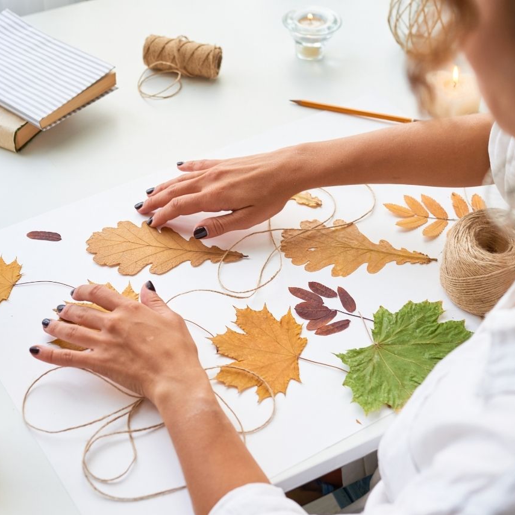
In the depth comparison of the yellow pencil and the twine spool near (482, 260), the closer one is the twine spool.
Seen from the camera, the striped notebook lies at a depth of 1.42 metres.
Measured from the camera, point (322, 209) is 1.32 metres away.
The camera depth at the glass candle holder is 1.51 metres.
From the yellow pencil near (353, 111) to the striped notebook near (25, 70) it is 0.41 metres.
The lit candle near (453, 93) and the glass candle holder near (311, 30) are 0.22 metres apart.
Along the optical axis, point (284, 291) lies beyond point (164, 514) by 0.17 metres.
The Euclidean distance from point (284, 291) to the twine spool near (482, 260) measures 0.21 metres.
